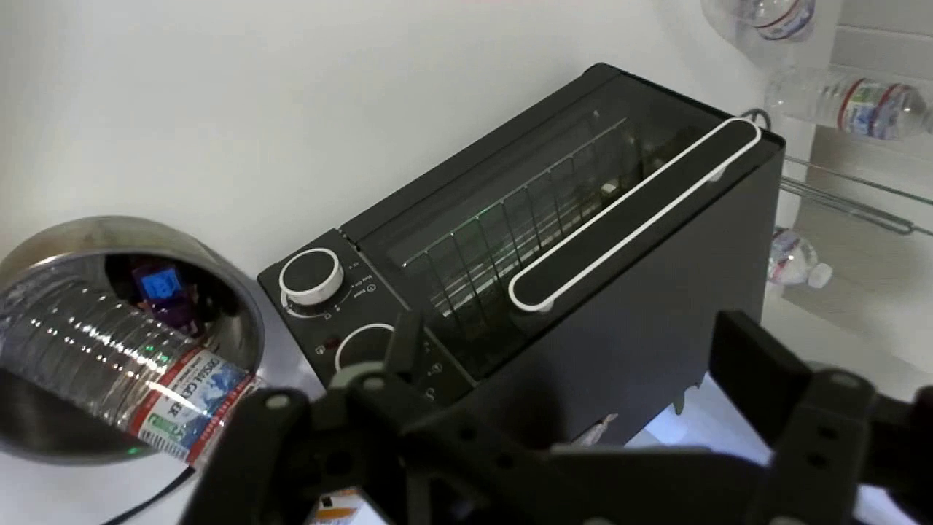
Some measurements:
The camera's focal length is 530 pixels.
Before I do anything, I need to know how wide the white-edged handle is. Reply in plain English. Side to side, the width of the white-edged handle is about 27 millimeters.
